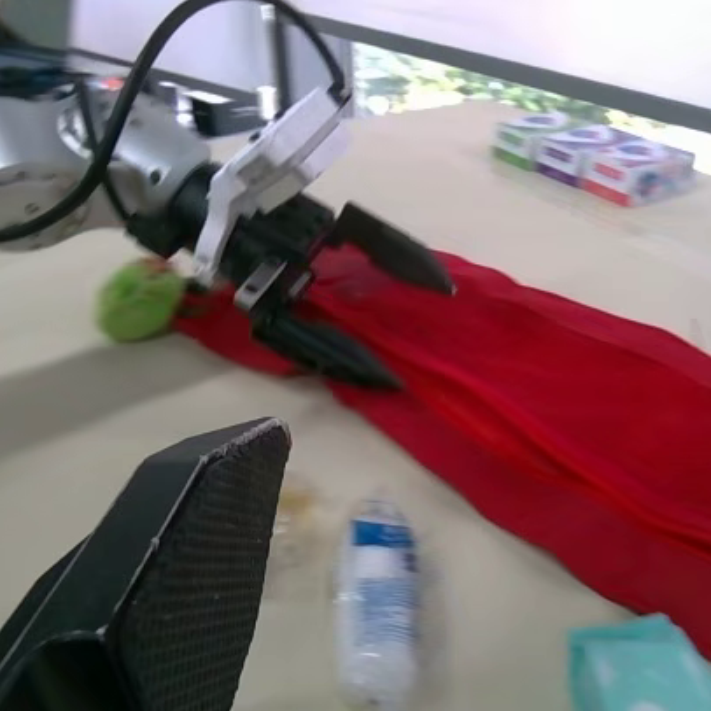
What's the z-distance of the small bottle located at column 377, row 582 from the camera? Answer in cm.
About 25.4cm from the camera.
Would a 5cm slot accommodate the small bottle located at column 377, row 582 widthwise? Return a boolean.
True
